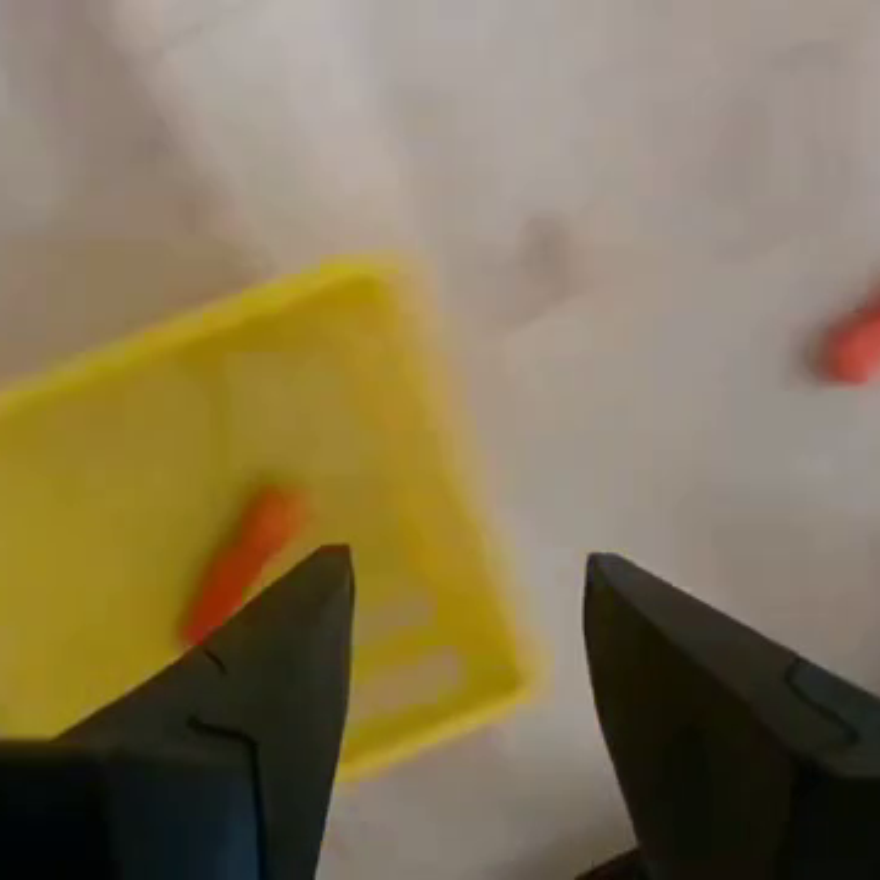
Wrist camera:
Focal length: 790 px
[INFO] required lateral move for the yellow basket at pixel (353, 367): Left.
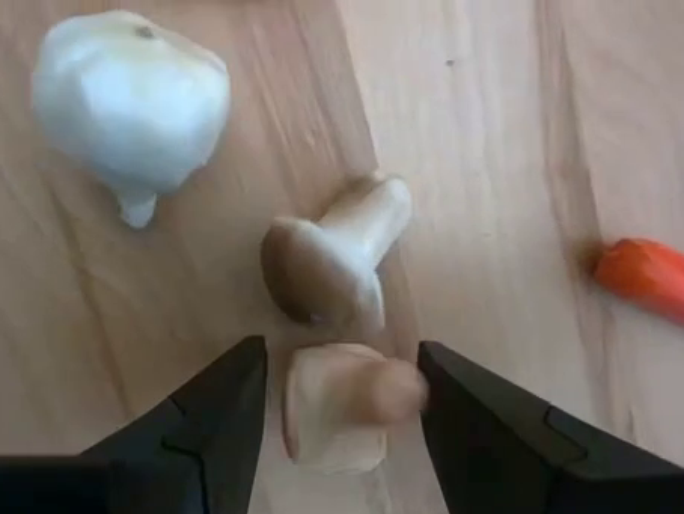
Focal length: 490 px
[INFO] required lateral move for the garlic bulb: Left.
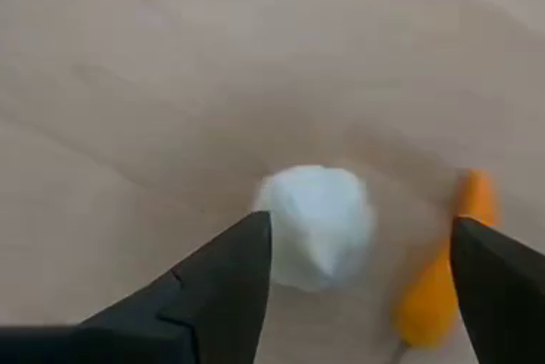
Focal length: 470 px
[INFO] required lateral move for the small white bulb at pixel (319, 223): Left.
